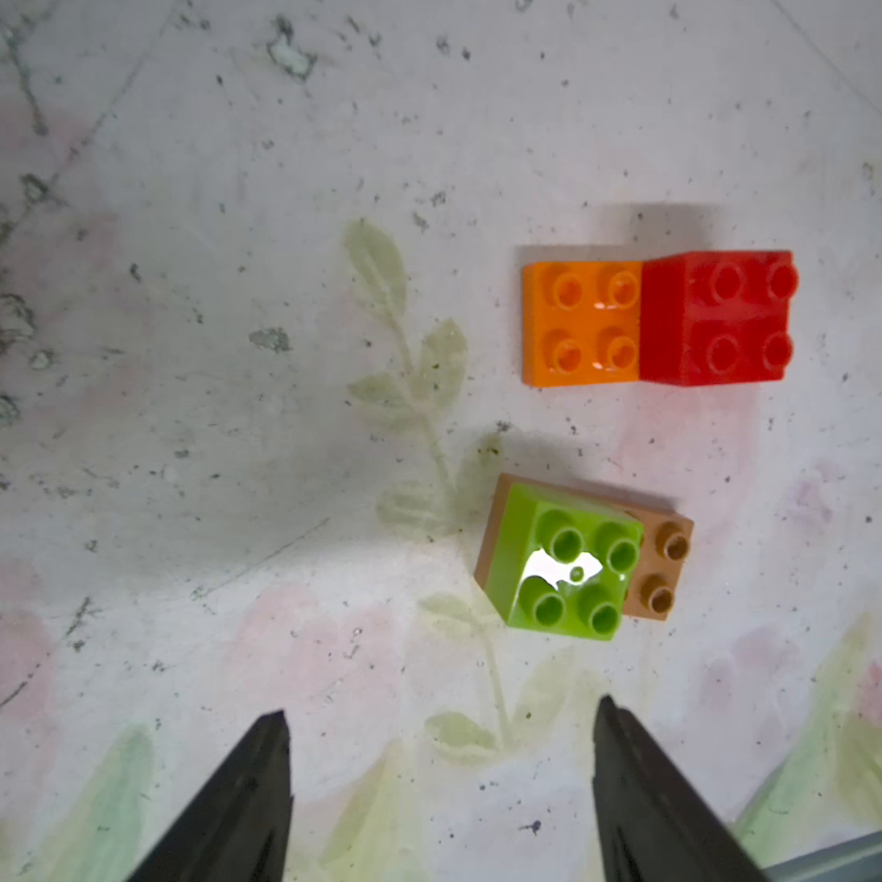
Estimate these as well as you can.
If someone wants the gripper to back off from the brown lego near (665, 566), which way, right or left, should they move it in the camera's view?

Left

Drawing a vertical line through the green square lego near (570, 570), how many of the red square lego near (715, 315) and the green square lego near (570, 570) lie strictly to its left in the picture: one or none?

None

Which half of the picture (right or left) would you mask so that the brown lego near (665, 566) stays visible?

Left

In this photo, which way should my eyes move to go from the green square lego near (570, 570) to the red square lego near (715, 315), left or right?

Right

